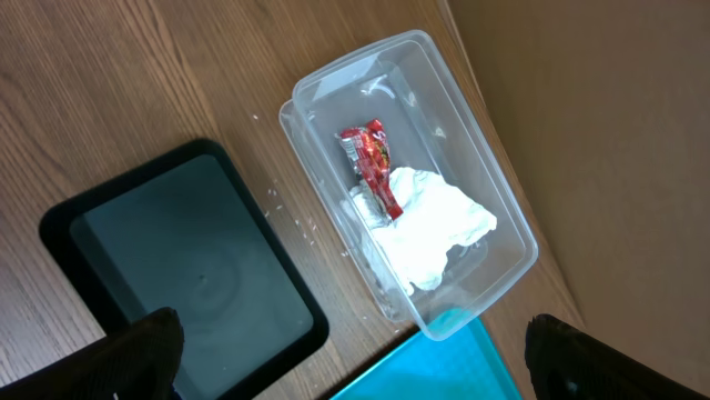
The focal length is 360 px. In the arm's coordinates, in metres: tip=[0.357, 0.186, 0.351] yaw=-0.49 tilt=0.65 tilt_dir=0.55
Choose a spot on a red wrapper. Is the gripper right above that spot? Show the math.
Red wrapper: at (363, 140)
Spot straight below the gripper: (247, 256)
Gap right in the image ≈ 0.136 m
Gap up in the image ≈ 0.147 m
Image right, in the arm's axes = (cos(yaw), sin(yaw)) = (cos(-0.49), sin(-0.49)) = (0.882, -0.471)
Image up, in the arm's axes = (-sin(yaw), cos(yaw)) = (0.471, 0.882)
Move = gap right · image right + gap up · image up = 0.136 · (0.882, -0.471) + 0.147 · (0.471, 0.882) = (0.189, 0.066) m
New position = tip + move = (0.357, 0.186) + (0.189, 0.066) = (0.546, 0.252) m
Length of the move = √(0.189² + 0.066²) = 0.200 m
Lined up (within 0.02 m)? 0.200 ≥ 0.02, so no
